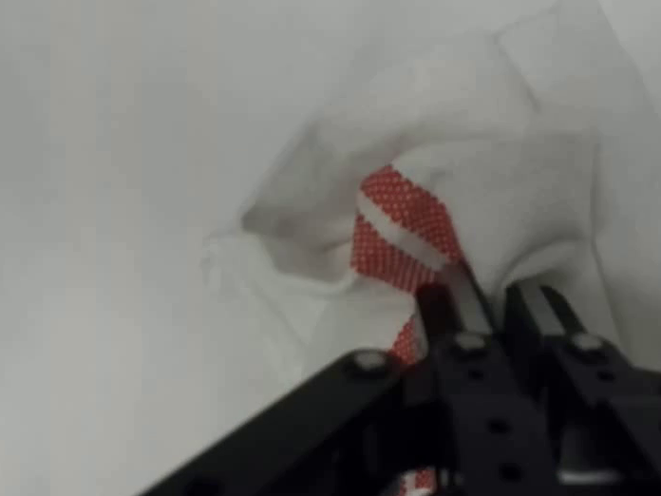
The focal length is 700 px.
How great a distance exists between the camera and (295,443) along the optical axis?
0.334ft

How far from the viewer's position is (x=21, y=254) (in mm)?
348

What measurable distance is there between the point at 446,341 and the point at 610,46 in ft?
0.334

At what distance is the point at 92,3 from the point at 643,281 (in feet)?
0.751

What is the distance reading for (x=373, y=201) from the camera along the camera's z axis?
191mm

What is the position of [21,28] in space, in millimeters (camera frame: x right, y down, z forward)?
(-134, -95, 306)

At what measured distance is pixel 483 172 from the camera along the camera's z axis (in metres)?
0.171

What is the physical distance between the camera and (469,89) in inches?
7.79

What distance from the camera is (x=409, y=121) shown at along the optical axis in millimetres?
210

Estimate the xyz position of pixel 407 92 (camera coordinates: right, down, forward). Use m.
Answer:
(0.023, -0.047, 0.209)

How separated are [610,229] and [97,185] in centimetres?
21.4

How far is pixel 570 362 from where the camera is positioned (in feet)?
0.401

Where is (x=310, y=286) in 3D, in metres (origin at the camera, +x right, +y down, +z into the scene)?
(-0.007, 0.013, 0.241)

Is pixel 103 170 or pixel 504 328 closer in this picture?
pixel 504 328

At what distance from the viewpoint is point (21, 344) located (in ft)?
1.208

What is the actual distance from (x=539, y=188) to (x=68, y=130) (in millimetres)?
219

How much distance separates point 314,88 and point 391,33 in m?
0.034

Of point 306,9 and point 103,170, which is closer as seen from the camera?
point 306,9

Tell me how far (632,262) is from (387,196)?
0.069 metres

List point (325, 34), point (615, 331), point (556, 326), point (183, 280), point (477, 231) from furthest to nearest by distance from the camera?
1. point (183, 280)
2. point (325, 34)
3. point (615, 331)
4. point (477, 231)
5. point (556, 326)

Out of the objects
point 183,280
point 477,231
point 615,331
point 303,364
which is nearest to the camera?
point 477,231

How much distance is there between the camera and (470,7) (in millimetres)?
200

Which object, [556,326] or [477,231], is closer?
[556,326]
